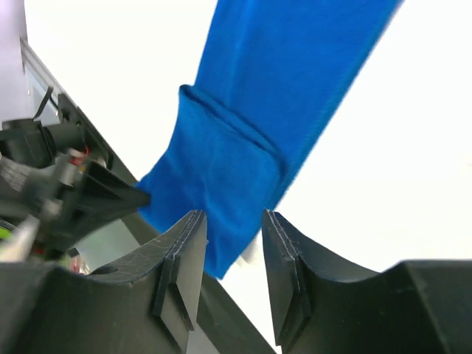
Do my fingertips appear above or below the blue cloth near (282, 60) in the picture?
In the picture, the fingertips are below the blue cloth near (282, 60).
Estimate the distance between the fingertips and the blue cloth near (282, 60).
About 6 inches from the blue cloth.
